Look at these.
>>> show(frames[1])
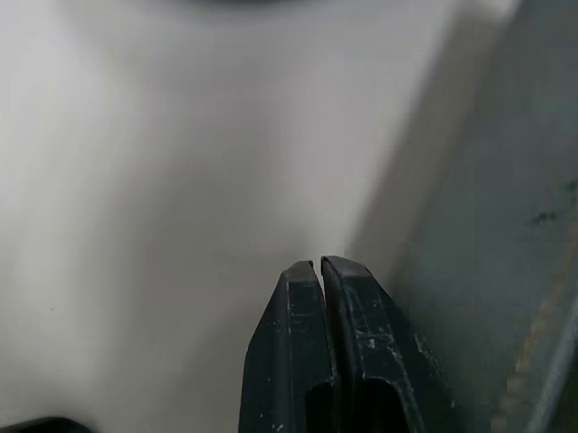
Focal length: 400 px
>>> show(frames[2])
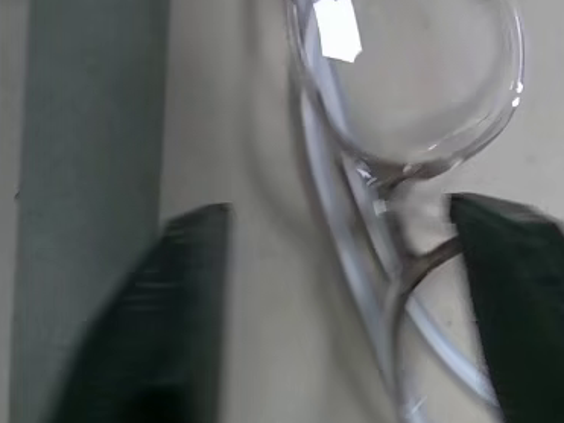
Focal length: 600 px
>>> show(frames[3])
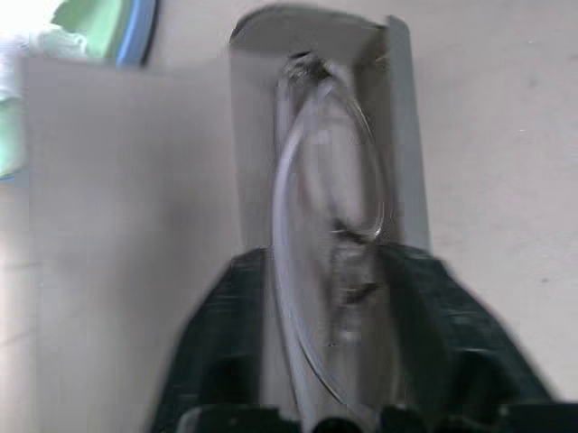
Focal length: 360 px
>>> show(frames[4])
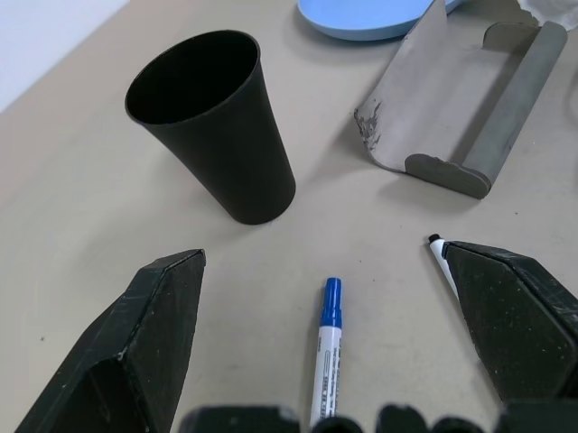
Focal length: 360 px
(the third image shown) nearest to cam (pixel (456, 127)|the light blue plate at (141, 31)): Pixel (456, 127)
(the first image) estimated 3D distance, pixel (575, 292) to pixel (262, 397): 5 centimetres
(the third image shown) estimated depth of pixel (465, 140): 12 centimetres
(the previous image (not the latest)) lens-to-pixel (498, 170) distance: 12 centimetres
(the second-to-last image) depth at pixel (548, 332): 11 centimetres
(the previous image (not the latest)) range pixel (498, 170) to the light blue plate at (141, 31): 16 centimetres
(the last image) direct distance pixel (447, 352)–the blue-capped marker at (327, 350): 7 centimetres
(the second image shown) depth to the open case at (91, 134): 12 centimetres
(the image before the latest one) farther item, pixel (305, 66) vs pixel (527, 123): Pixel (305, 66)
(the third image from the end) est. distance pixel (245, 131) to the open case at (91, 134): 3 centimetres
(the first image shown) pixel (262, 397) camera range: 6 centimetres
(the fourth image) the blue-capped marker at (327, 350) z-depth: 19 centimetres
